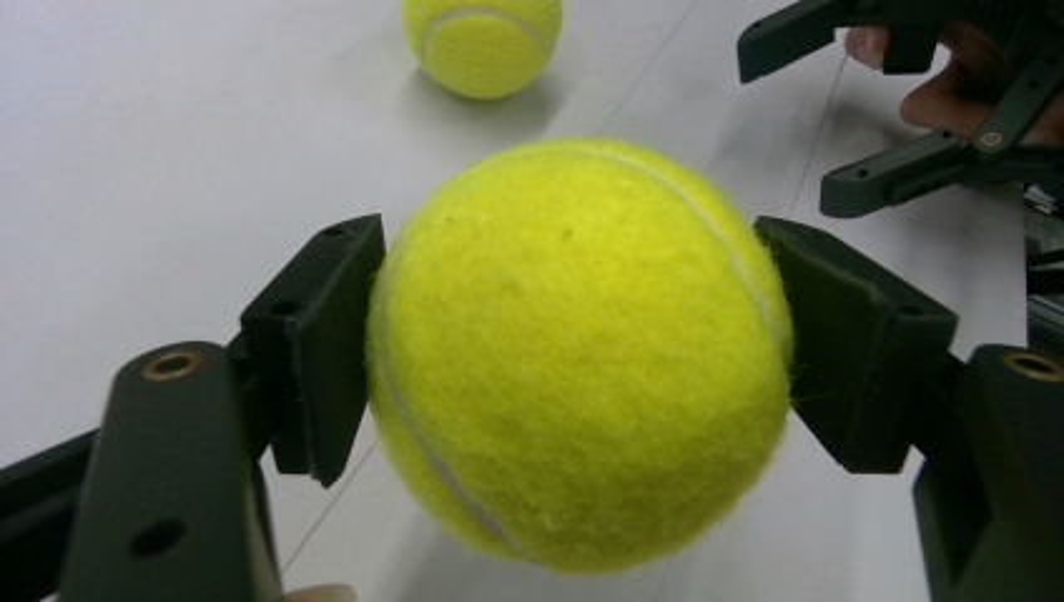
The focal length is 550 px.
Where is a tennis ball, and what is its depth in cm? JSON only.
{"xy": [578, 342], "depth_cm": 7.2}
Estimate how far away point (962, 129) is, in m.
0.241
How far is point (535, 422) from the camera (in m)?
0.072
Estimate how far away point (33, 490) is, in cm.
6.6
